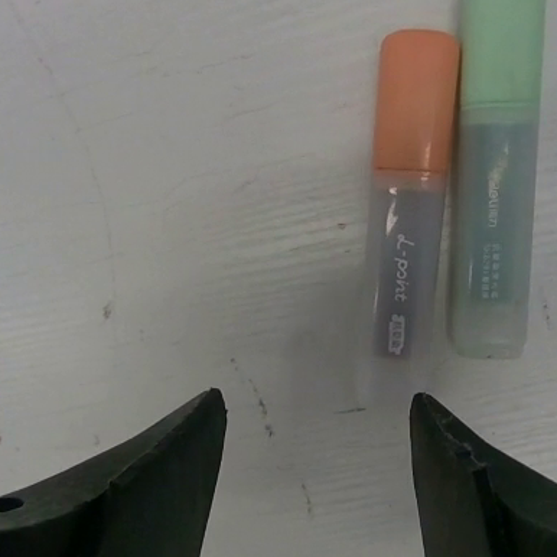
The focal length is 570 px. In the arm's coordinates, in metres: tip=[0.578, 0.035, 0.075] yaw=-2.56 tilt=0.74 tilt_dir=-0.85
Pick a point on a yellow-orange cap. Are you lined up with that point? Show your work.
Yellow-orange cap: pixel (420, 59)
Going straight down, the gripper lands at: (341, 366)
Gap right in the picture ≈ 0.026 m
Gap up in the picture ≈ 0.096 m
Picture right, in the arm's axes = (cos(yaw), sin(yaw)) = (cos(-2.56), sin(-2.56)) = (-0.836, -0.549)
Picture up, in the arm's axes = (-sin(yaw), cos(yaw)) = (0.549, -0.836)
Move = gap right × picture right + gap up × picture up = 0.026 × (-0.836, -0.549) + 0.096 × (0.549, -0.836) = (0.031, -0.095) m
Goal = tip + move = (0.578, 0.035) + (0.031, -0.095) = (0.609, -0.060) m
Distance to move = √(0.031² + (-0.095)²) = 0.100 m
Lined up (within 0.02 m)? 0.100 ≥ 0.02, so no
